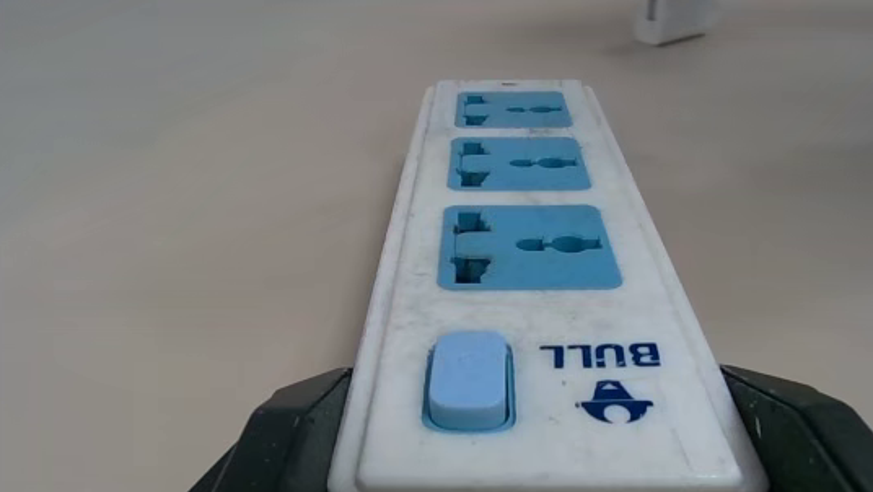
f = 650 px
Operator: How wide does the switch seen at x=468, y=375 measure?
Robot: 1.1 centimetres.
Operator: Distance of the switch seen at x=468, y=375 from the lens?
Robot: 8.9 centimetres.
